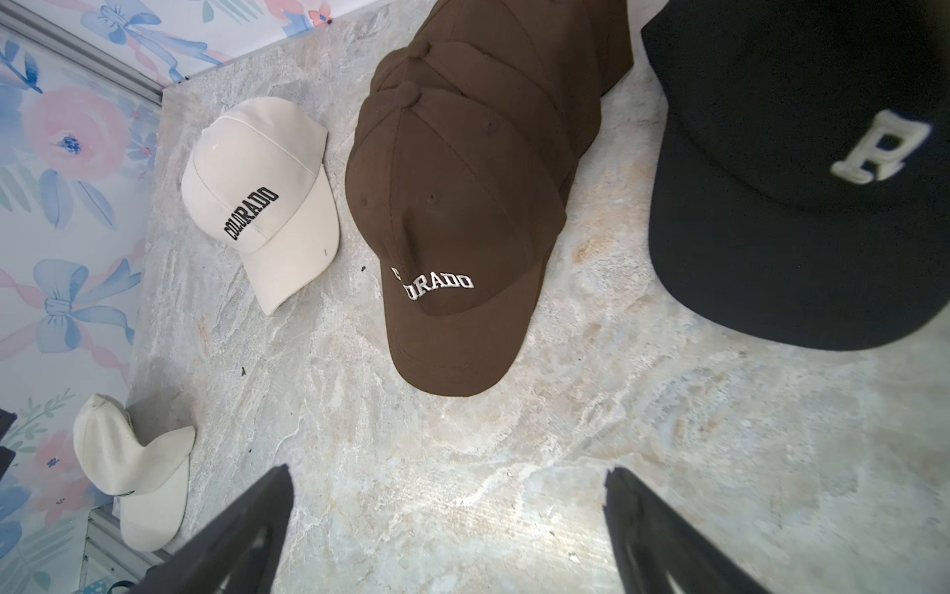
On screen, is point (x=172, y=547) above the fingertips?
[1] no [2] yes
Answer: 1
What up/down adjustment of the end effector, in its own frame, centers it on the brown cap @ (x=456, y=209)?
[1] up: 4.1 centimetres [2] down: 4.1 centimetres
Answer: 1
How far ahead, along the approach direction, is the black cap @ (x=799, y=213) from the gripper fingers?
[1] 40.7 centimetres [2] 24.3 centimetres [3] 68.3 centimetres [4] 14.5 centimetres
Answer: 4
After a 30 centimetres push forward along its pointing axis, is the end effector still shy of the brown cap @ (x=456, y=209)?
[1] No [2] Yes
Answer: 1
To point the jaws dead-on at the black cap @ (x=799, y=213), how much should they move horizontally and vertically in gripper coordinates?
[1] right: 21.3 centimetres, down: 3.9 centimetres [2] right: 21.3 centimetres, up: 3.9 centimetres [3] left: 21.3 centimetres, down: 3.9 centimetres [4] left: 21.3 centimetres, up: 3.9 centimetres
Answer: 2
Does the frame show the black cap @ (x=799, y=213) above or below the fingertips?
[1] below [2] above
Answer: 2
